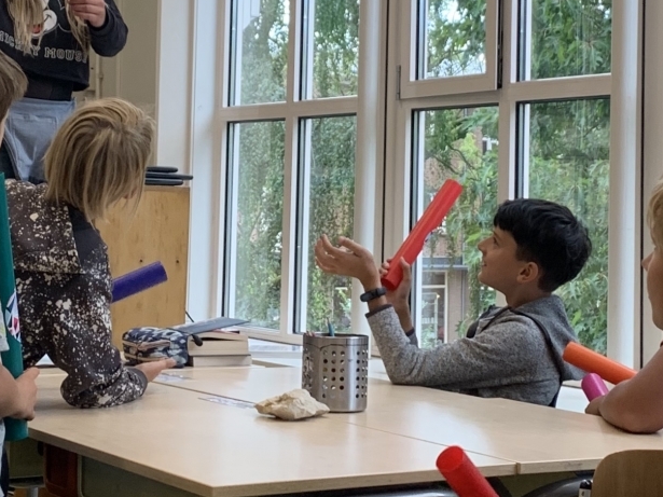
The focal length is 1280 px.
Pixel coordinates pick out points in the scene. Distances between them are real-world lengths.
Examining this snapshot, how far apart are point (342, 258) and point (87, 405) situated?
683 mm

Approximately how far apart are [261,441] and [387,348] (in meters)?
0.83

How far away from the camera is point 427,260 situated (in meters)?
3.95

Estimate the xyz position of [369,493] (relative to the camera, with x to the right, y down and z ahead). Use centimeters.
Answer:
(5, 34, 181)

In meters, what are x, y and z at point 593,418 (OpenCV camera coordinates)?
(0.49, 0.32, 2.39)

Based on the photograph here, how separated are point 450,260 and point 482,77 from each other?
1.90 ft

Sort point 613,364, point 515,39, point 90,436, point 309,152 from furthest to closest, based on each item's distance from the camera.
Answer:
point 309,152 → point 515,39 → point 613,364 → point 90,436

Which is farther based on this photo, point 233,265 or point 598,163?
point 233,265

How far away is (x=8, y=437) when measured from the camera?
190 cm

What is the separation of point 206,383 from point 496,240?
27.9 inches

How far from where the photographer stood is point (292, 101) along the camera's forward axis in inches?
179

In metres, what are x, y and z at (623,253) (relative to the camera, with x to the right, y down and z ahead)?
(0.75, 0.01, 3.27)

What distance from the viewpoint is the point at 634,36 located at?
128 inches

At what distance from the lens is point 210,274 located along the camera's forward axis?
5.03m

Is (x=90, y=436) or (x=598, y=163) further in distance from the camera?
(x=598, y=163)

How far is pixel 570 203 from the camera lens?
346 centimetres

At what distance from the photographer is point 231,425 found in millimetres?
2162

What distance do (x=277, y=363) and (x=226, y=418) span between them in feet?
5.61

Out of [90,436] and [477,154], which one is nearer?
[90,436]

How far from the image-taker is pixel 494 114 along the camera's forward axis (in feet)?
12.2

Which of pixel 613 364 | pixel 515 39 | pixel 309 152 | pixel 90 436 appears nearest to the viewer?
pixel 90 436

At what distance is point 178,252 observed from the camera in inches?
177

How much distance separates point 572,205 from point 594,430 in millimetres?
1289
